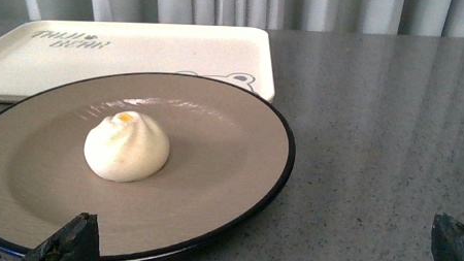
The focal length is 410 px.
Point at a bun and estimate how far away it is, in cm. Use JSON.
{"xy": [127, 148], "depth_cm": 26.9}
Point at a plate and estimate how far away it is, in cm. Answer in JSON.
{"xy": [233, 169], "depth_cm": 28.7}
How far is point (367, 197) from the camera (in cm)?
30.9
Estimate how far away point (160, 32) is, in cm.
64.9
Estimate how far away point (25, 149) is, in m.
0.296
